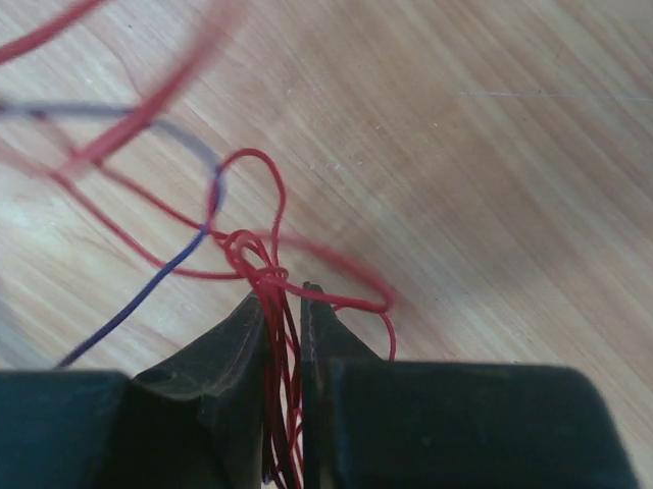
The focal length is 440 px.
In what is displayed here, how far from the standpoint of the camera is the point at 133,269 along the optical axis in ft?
0.568

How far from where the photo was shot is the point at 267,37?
4.91 inches

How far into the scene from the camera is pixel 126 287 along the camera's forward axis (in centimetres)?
17.9

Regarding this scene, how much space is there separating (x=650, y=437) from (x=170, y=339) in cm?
19.6

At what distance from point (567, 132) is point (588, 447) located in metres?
0.117

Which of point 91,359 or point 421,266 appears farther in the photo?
point 91,359

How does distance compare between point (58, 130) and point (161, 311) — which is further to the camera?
point (161, 311)

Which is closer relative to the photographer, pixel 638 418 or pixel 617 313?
pixel 617 313

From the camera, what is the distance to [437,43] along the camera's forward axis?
12.0 cm

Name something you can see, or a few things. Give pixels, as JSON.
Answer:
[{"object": "purple cable", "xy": [147, 285]}]

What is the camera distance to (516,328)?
0.160 m

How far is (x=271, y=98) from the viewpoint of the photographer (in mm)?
133

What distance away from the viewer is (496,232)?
0.144 m

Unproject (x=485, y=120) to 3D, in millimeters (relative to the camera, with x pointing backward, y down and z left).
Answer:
(-128, -36, -45)

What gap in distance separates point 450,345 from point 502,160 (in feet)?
0.239

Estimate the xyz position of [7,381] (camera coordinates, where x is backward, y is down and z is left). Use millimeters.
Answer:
(-32, 11, 25)

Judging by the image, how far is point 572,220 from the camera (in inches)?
5.46

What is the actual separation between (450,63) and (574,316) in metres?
0.096
